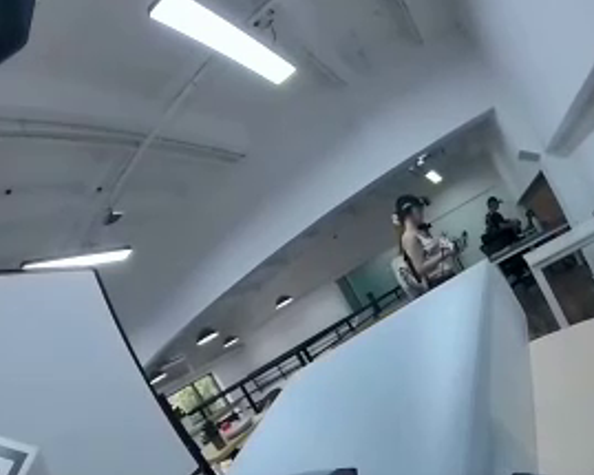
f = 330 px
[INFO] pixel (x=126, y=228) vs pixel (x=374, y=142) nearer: Pixel (x=374, y=142).
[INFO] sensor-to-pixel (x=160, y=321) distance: 5.71 m.
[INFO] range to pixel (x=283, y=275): 5.49 m.
